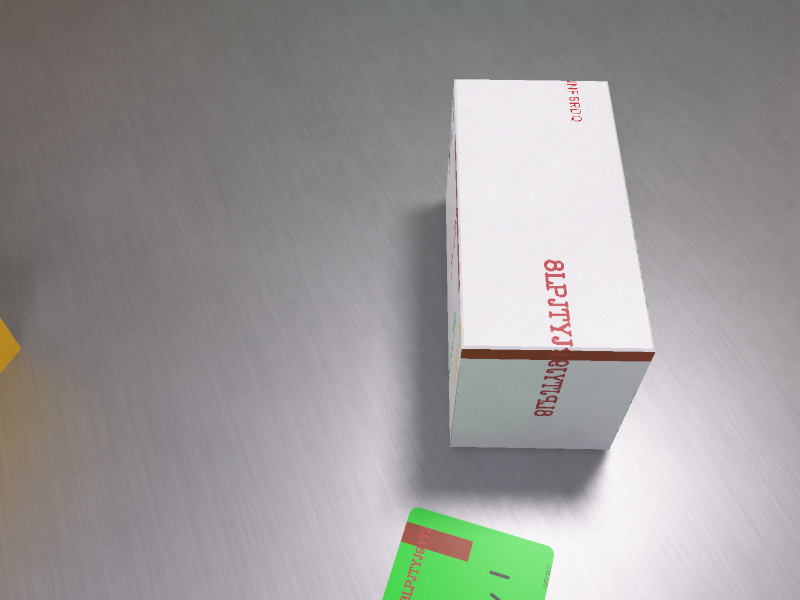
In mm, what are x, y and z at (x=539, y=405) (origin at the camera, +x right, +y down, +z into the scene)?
(49, 37, 304)

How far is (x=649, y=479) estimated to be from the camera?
1.070ft

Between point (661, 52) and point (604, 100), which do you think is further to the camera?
point (661, 52)

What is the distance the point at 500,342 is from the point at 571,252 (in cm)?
4.5

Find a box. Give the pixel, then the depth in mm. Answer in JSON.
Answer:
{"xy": [540, 268], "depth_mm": 290}

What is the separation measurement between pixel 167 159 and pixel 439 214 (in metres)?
0.136

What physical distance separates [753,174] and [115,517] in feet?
1.062

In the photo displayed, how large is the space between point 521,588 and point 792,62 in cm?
32.5

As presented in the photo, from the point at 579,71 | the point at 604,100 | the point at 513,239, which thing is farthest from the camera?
the point at 579,71

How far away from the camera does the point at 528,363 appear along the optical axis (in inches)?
11.02

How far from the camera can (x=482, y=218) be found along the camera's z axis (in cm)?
30.3

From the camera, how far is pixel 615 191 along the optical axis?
31.0 centimetres

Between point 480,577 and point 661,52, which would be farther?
point 661,52

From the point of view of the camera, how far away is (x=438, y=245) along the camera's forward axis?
390 millimetres

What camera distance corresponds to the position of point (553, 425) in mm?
316

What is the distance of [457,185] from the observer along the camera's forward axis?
1.025 feet

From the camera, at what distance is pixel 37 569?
12.05 inches

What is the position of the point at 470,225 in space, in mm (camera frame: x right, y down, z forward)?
(25, -26, 301)
